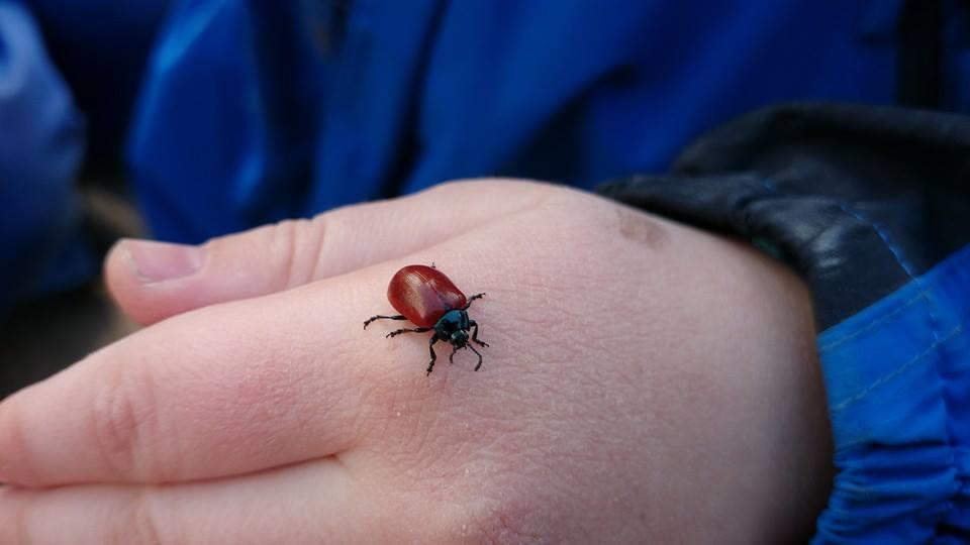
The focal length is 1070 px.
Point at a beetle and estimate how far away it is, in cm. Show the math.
Position in the image: (432, 310)
Opposite edges: (393, 277), (481, 354)
Apparent span = √((481 - 393)² + (354 - 277)²) = 117 px
Actual span ≈ 1.2 cm
Distance = focal length × actual span / apparent span = 1070 × 1.2 / 117 = 11.0 cm
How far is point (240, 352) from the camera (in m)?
0.100
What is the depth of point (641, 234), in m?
0.113
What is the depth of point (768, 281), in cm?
11.5
